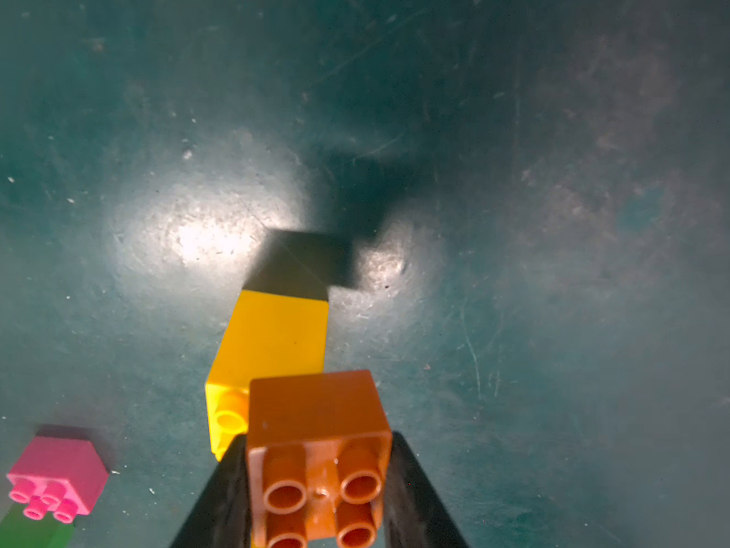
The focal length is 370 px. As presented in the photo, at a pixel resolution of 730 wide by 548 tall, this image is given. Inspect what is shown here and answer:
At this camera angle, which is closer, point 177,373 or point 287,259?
point 287,259

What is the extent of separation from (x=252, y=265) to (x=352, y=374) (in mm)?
56

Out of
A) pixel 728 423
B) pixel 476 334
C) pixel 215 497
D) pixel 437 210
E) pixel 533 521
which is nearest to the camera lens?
pixel 215 497

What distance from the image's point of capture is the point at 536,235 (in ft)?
0.404

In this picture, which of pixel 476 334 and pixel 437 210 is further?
pixel 476 334

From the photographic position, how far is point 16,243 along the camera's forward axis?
4.59 inches

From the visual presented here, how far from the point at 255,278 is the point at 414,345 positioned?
6.4 cm

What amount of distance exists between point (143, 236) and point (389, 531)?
107 mm

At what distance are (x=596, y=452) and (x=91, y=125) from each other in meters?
0.227

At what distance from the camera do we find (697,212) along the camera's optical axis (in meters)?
0.121

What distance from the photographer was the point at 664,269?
0.431ft

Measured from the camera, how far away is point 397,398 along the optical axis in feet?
0.538

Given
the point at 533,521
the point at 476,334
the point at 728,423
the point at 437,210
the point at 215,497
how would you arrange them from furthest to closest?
the point at 533,521
the point at 728,423
the point at 476,334
the point at 437,210
the point at 215,497

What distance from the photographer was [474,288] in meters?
0.133

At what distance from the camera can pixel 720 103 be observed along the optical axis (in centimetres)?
10.5

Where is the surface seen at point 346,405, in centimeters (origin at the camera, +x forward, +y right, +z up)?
(8.4, -0.5, -2.6)

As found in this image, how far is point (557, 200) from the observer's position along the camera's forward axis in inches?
4.60

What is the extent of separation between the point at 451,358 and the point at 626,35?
0.103 meters

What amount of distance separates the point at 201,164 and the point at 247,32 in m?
0.037

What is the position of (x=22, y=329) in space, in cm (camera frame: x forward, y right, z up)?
(13.9, -14.6, -2.3)

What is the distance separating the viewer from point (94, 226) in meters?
0.114

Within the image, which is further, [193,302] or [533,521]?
[533,521]

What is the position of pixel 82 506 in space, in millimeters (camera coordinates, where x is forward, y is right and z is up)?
(178, -146, -112)
